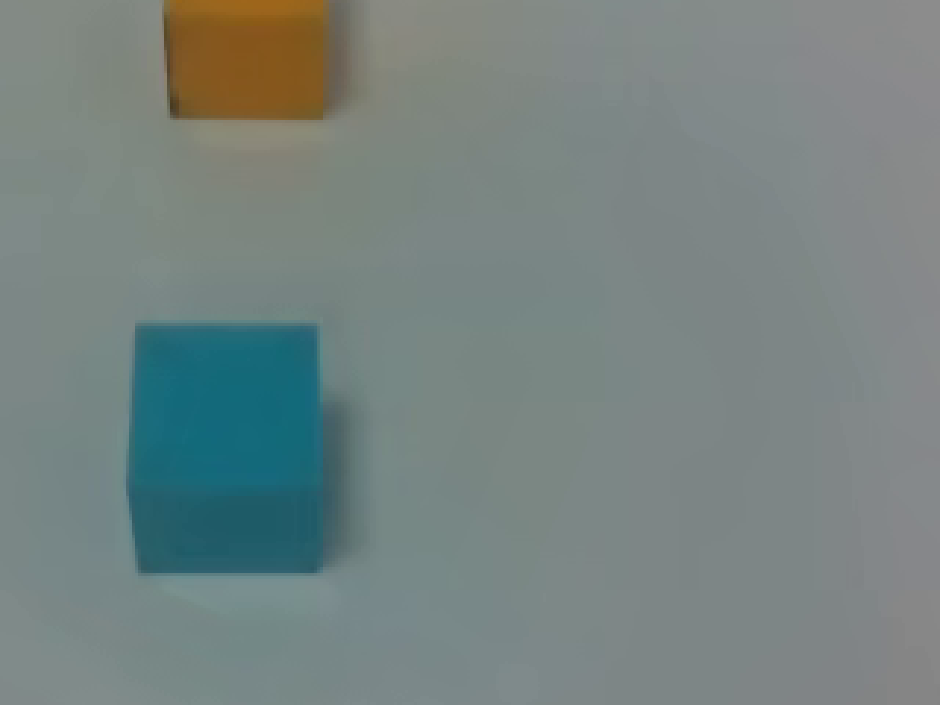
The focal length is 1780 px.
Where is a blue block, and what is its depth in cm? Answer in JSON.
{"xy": [224, 486], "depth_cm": 37.2}
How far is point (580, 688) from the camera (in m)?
0.390
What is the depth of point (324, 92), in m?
0.479
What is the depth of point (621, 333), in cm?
44.6
